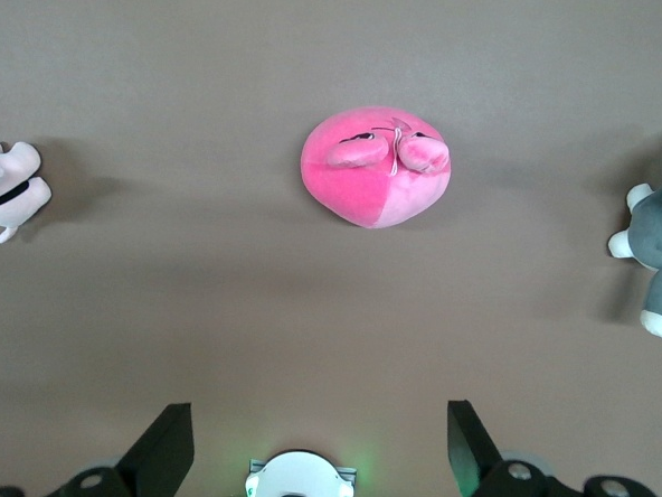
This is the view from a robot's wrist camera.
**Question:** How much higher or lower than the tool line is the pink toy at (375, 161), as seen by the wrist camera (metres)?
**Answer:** 0.118 meters up

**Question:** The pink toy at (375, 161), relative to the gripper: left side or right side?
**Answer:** Right

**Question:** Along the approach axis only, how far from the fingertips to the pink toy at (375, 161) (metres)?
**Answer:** About 0.306 meters

